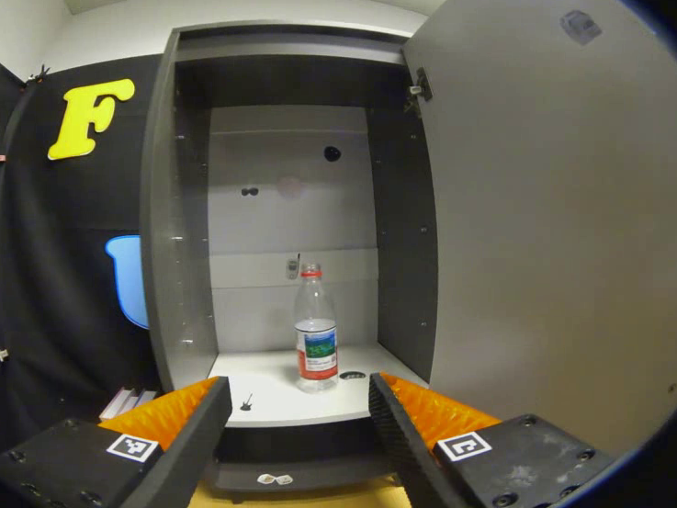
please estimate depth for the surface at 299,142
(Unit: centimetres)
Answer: Roughly 58.5 cm.
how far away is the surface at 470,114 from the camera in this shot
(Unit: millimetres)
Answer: Roughly 264 mm.
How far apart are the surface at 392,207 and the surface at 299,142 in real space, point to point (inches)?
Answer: Roughly 10.1 in.
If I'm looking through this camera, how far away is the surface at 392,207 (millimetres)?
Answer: Roughly 524 mm.
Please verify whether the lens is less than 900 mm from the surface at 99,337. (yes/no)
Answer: Yes.
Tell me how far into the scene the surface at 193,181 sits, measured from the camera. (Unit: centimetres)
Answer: Roughly 42.5 cm.
